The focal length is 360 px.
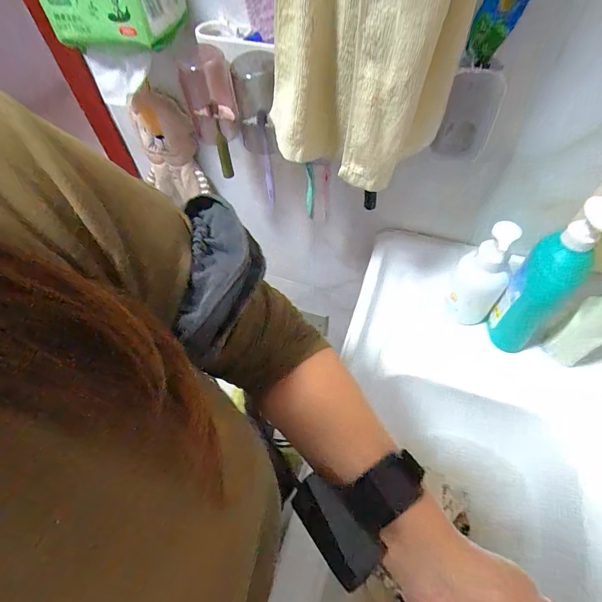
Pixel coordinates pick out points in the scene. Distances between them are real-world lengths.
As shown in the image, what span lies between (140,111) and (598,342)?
2.814 ft

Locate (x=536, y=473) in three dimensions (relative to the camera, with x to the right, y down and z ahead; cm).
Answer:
(37.3, 27.3, 57.7)

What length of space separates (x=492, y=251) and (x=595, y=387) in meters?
0.276

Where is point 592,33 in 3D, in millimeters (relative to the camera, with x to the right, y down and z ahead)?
(310, -285, 388)

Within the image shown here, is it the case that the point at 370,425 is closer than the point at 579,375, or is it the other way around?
the point at 370,425

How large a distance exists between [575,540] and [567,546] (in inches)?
0.62

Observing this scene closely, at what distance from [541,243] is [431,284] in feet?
0.674

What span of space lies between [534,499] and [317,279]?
60.7cm

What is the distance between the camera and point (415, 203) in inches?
27.17

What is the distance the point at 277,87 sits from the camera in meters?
0.436

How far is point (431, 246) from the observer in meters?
0.676

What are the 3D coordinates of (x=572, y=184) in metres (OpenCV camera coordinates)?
(0.424, -0.182, 0.569)

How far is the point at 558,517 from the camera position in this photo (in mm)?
557

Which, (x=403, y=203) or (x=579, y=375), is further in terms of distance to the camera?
(x=403, y=203)

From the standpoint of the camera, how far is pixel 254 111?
0.521 m

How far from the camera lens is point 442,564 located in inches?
9.59

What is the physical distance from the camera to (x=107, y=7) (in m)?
0.469

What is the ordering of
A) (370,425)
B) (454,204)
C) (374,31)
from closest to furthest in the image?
1. (370,425)
2. (374,31)
3. (454,204)

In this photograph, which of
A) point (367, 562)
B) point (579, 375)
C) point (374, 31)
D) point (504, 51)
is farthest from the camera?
point (579, 375)

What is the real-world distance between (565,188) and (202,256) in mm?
610

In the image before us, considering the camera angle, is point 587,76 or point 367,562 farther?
point 587,76

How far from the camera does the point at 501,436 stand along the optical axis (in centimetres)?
59.8

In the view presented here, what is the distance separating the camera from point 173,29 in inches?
20.23
